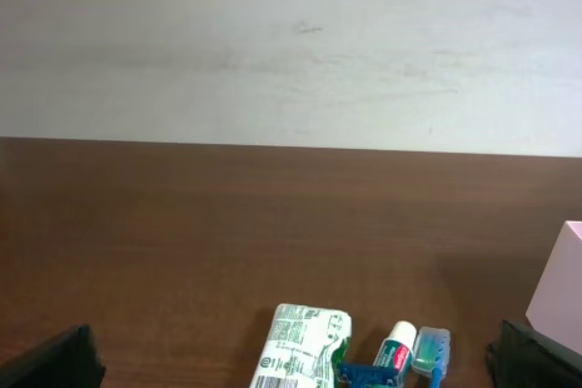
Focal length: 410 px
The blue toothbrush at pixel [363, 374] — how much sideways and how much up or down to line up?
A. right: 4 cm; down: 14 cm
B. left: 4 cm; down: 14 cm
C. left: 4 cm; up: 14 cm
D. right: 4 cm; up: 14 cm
A.
